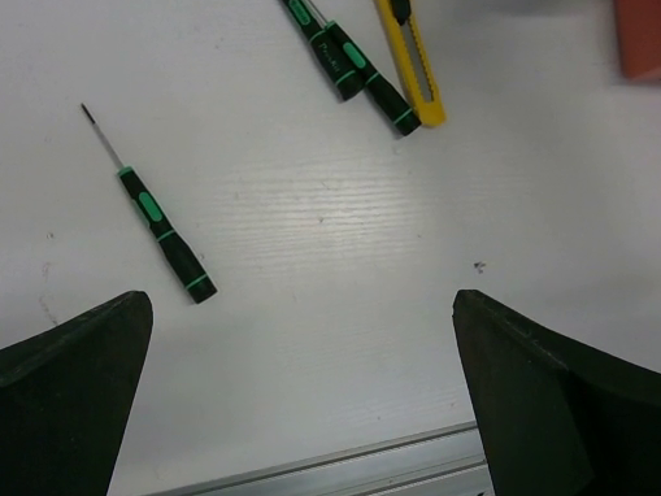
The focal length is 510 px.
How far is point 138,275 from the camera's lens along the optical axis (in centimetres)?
31.7

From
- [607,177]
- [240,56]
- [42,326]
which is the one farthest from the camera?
[607,177]

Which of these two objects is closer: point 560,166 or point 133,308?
point 133,308

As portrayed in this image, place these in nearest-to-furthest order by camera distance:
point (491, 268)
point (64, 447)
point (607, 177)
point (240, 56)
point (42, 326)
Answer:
point (64, 447), point (42, 326), point (240, 56), point (491, 268), point (607, 177)

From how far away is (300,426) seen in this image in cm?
34.3

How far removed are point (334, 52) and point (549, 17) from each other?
0.660ft

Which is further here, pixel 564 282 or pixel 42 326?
pixel 564 282

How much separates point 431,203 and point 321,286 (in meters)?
0.105

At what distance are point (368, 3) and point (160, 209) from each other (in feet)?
0.703

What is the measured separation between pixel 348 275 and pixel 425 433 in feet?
0.421

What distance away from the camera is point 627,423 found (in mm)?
67

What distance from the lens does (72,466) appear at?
0.102 meters

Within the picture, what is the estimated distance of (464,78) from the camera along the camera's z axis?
393 millimetres

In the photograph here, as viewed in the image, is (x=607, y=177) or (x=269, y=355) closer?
(x=269, y=355)

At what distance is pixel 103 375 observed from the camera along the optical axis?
0.117 m

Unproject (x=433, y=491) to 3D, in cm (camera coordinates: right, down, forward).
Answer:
(7.5, 17.8, 37.1)

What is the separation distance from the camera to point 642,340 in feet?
1.416

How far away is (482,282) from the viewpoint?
0.389 meters

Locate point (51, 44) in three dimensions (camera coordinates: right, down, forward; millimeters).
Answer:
(-174, -126, 308)

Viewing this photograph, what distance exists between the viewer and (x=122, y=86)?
319mm

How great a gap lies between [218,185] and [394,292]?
0.474 feet

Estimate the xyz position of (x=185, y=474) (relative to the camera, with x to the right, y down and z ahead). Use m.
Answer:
(-0.093, 0.144, 0.320)

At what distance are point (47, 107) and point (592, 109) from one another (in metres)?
0.415
